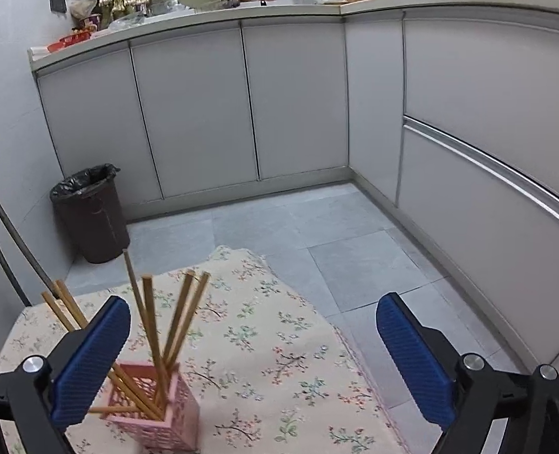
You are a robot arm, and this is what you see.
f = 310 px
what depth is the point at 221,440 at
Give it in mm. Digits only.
295
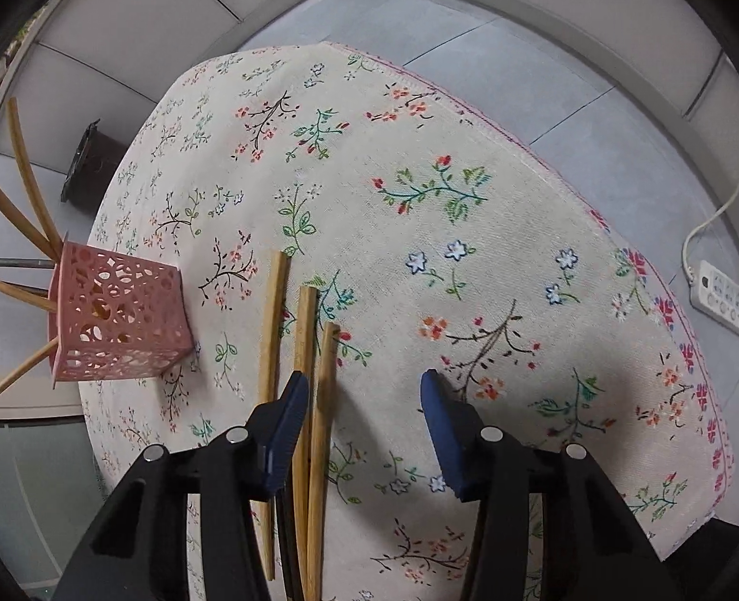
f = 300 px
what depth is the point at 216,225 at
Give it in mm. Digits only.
179
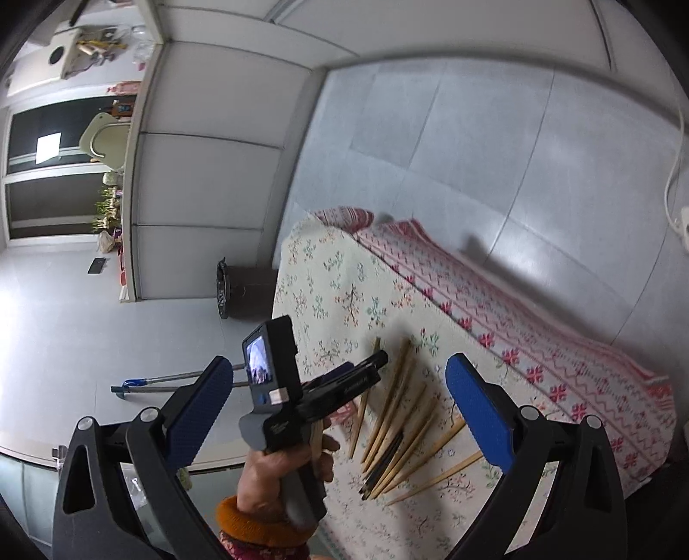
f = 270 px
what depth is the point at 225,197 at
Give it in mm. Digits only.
1061
